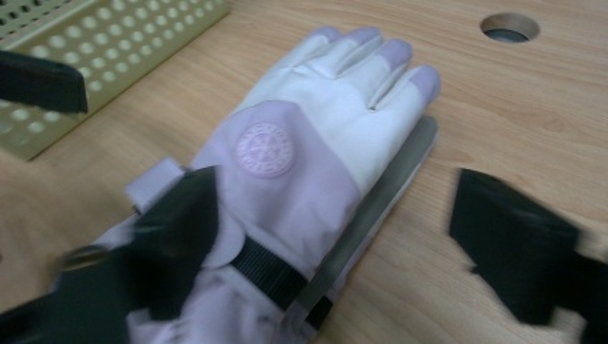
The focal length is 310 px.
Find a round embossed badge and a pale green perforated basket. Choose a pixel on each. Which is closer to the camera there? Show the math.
Round embossed badge: pixel (264, 146), depth ≈ 15.0 cm
Pale green perforated basket: pixel (112, 37), depth ≈ 27.8 cm
Depths: 15.0 < 27.8
Answer: round embossed badge
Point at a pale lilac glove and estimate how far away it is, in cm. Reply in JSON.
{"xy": [300, 151], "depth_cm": 15.6}
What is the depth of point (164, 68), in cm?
32.7
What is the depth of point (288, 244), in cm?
13.4
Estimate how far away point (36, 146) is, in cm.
27.2
